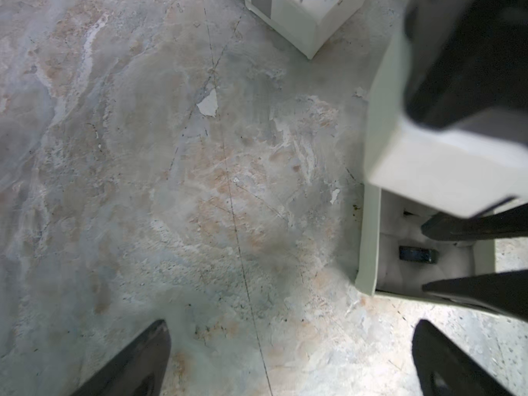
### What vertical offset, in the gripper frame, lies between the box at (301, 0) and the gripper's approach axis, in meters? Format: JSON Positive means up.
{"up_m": 0.111}

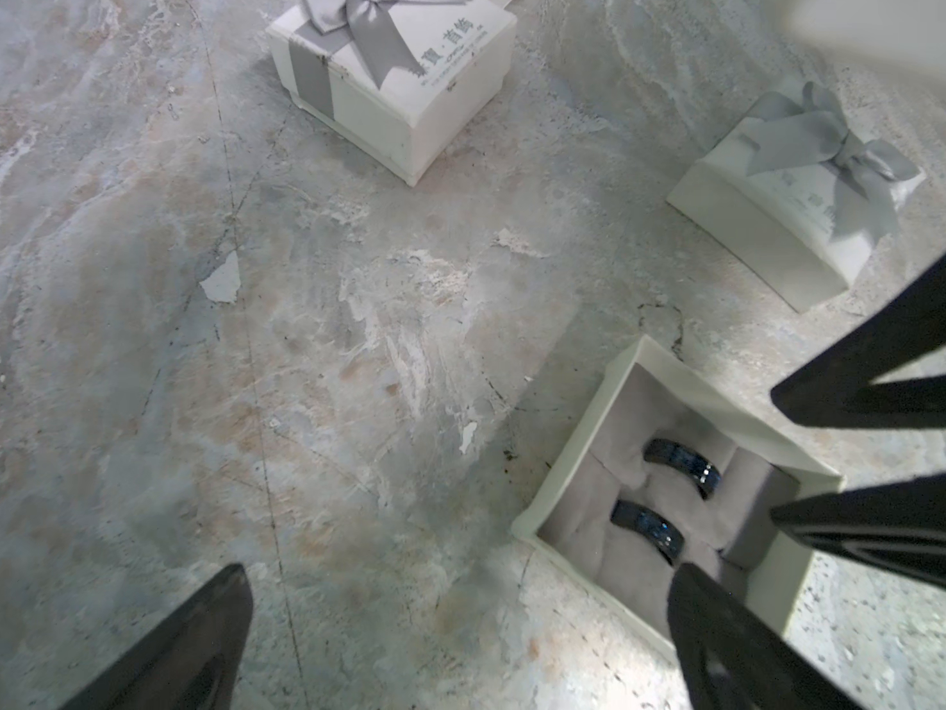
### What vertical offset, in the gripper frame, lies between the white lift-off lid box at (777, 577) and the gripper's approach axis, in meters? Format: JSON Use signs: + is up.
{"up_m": -0.044}

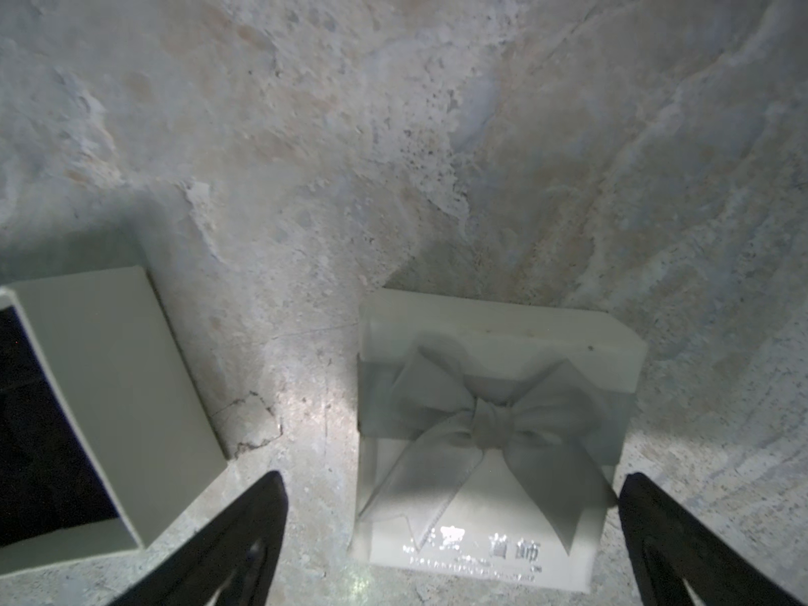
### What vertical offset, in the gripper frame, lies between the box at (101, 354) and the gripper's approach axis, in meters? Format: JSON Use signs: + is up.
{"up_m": 0.031}

